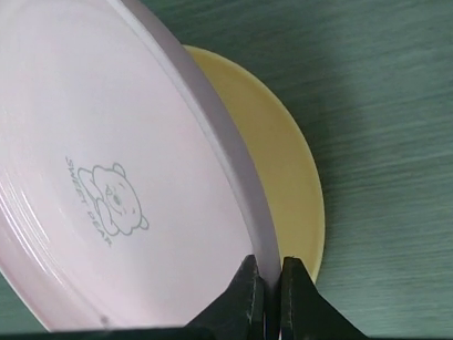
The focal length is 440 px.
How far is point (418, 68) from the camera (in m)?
0.228
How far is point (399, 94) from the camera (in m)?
0.232
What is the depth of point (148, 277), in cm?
18.9
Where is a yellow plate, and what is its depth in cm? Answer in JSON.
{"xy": [278, 148], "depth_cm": 23.1}
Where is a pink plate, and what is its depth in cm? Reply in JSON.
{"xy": [94, 156], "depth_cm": 17.9}
